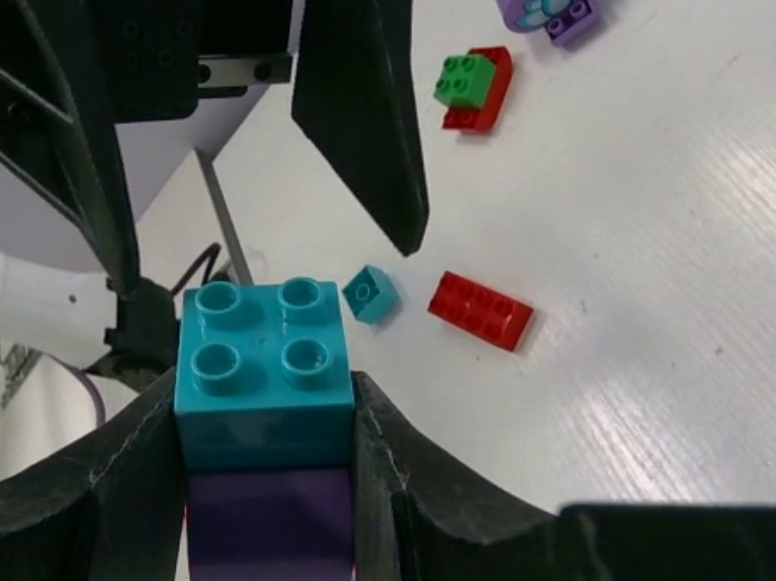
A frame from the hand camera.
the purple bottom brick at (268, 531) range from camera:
118mm.
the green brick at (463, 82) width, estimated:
34mm.
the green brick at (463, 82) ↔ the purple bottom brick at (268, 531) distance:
405mm.
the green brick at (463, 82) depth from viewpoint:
455mm.
